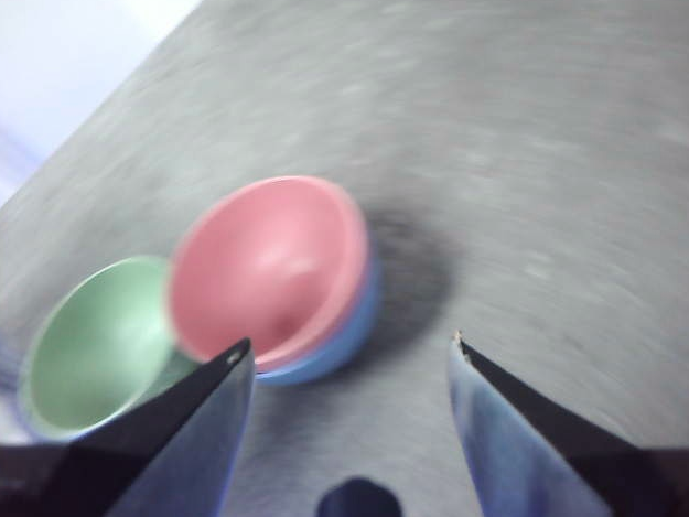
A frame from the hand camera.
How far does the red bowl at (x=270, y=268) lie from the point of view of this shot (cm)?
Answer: From where the picture was taken, the red bowl at (x=270, y=268) is about 41.3 cm away.
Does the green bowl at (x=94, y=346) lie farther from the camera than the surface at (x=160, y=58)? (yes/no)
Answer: No
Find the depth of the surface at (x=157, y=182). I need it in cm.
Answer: The camera is separated from the surface at (x=157, y=182) by 61.5 cm.
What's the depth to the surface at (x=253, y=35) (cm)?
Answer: The range from the camera to the surface at (x=253, y=35) is 72.9 cm.
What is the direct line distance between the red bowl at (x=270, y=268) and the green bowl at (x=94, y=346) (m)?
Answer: Between the red bowl at (x=270, y=268) and the green bowl at (x=94, y=346), the distance is 0.174 m.
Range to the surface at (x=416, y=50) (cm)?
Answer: Relative to the camera, the surface at (x=416, y=50) sits at a depth of 55.6 cm.
